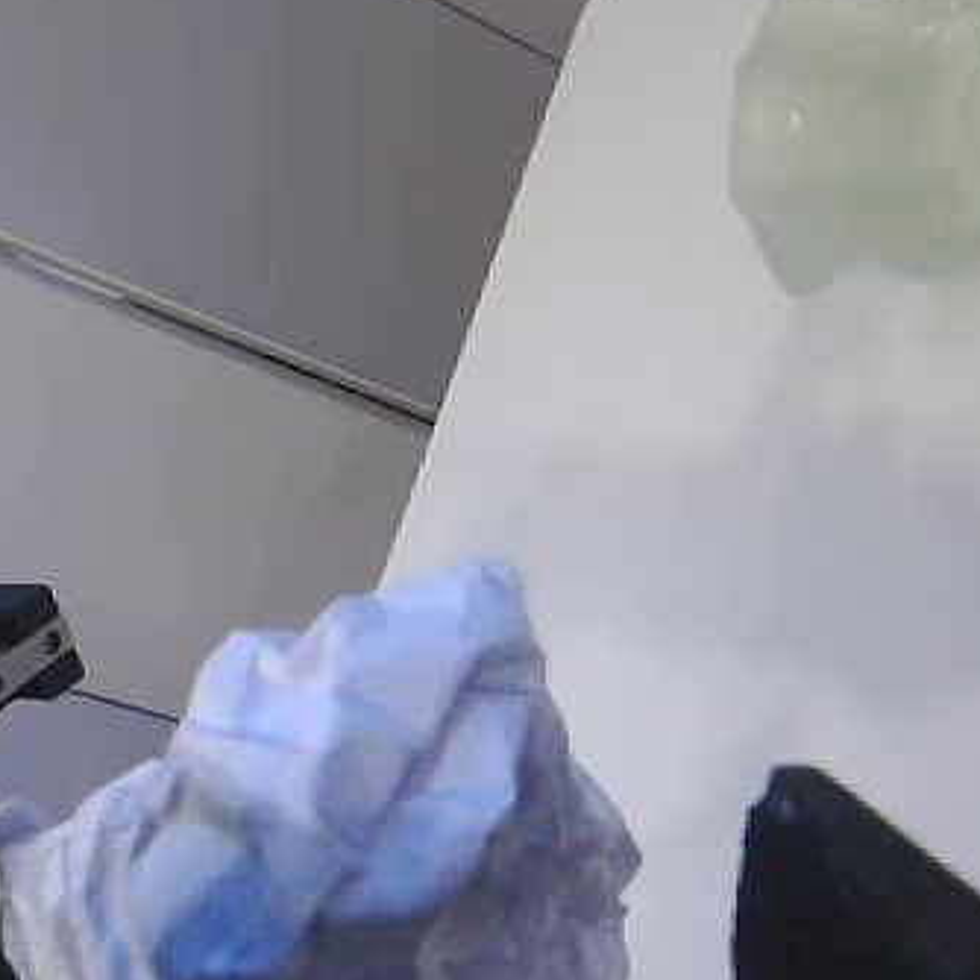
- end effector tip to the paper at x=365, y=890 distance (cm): 0.6
